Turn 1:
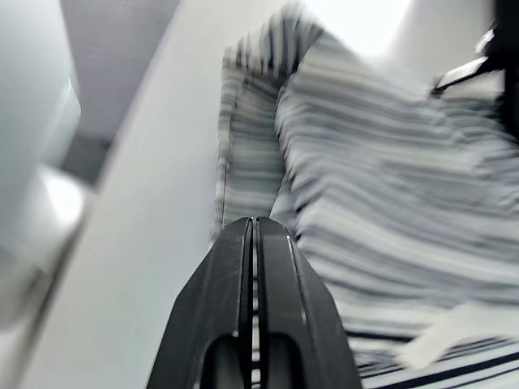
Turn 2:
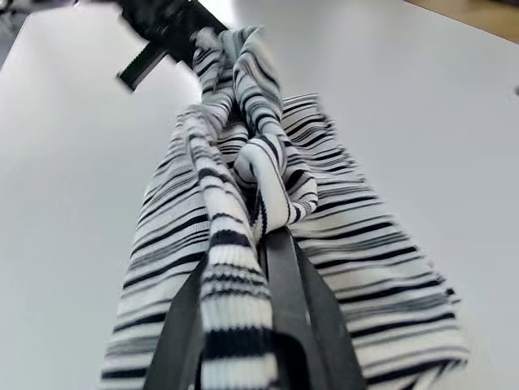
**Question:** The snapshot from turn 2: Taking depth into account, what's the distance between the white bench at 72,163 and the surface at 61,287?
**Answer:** About 0.136 m apart.

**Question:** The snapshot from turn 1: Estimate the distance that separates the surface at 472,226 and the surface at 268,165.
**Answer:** Somewhere around 0.162 m.

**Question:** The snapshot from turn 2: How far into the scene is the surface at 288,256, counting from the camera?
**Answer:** Estimated at 0.071 m.

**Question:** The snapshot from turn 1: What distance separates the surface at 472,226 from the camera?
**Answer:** 0.185 m.

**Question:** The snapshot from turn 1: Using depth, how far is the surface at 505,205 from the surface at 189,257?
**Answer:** Around 0.246 m.

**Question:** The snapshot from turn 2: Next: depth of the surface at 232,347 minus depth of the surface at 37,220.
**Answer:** Close to -0.140 m.

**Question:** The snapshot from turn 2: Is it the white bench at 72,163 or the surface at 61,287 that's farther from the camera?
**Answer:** My answer is the white bench at 72,163.

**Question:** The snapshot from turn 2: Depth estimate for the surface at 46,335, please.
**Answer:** That's 0.138 m.

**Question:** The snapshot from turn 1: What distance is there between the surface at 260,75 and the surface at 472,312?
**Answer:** About 0.219 m apart.

